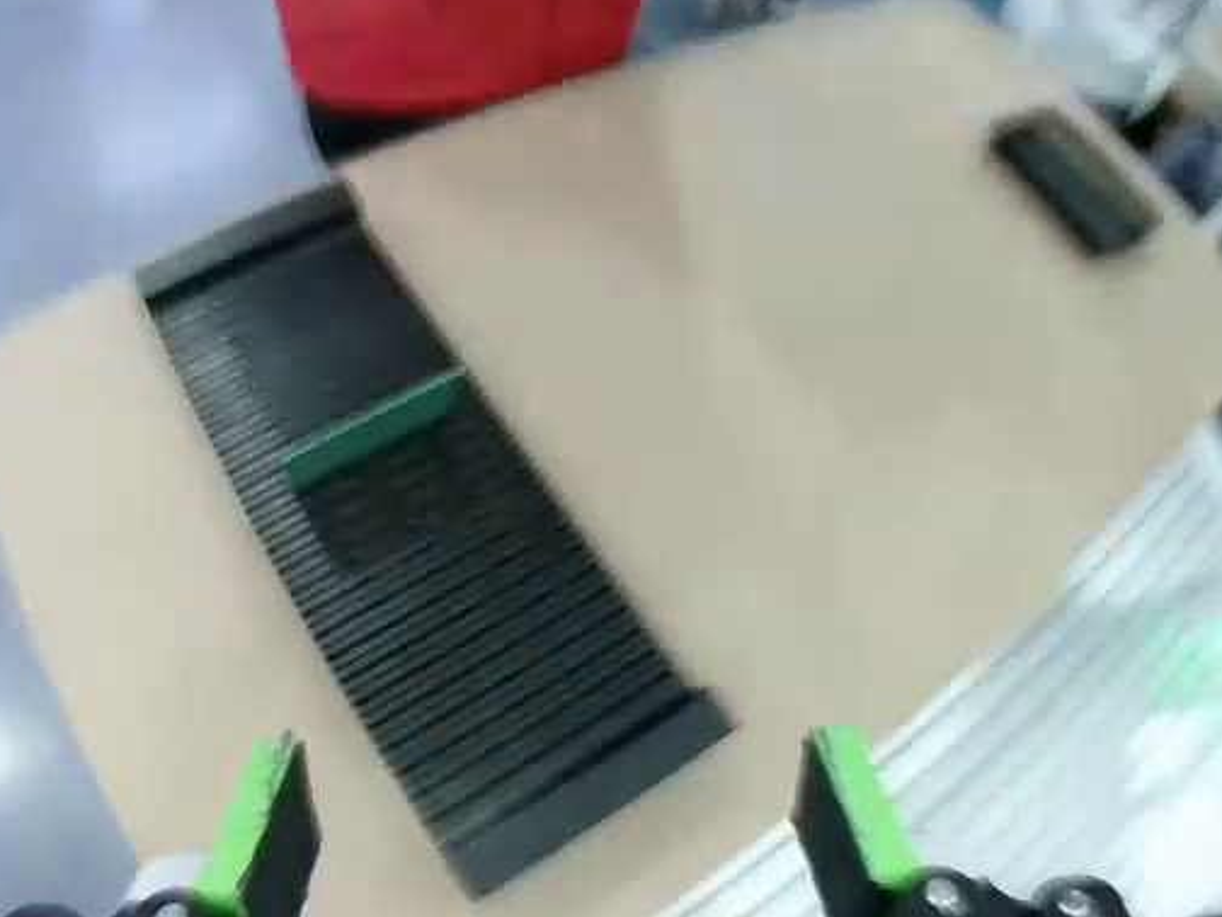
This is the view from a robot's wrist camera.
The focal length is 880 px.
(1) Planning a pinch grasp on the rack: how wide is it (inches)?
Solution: Somewhere near 6.8 inches.
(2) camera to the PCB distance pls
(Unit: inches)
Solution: 20.8 inches or so.
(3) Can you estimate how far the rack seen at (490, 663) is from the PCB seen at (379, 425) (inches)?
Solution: Roughly 6.3 inches in a straight line.
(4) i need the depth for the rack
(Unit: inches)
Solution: Somewhere near 19.9 inches.
